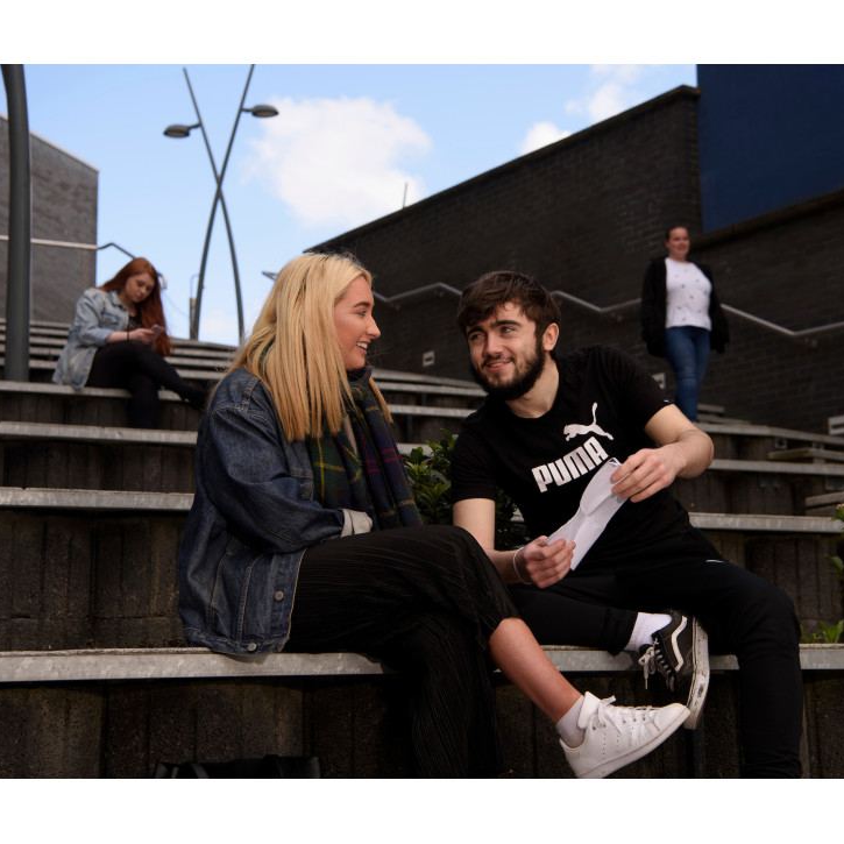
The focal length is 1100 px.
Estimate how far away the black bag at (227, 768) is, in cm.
198.6
